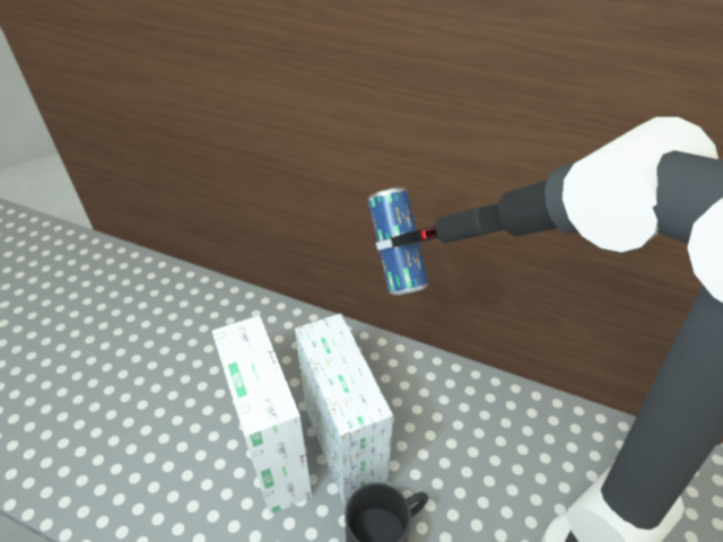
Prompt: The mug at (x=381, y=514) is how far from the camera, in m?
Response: 0.776 meters

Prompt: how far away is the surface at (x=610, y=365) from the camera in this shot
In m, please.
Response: 1.222 meters

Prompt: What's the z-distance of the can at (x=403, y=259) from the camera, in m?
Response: 0.715 meters

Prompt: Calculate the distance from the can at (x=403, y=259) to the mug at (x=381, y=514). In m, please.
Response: 0.358 meters

